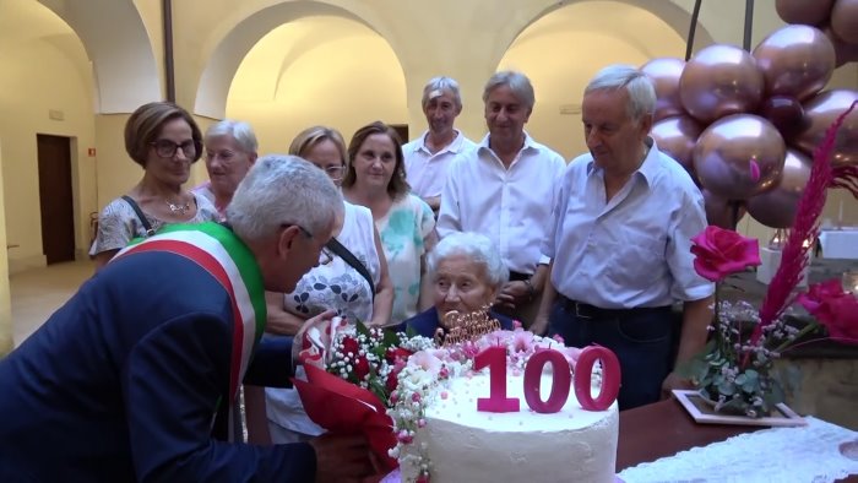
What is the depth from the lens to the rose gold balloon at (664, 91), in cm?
293.2
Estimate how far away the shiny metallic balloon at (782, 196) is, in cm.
270.9
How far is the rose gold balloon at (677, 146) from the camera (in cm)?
276.6
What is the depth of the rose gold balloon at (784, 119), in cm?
273.6
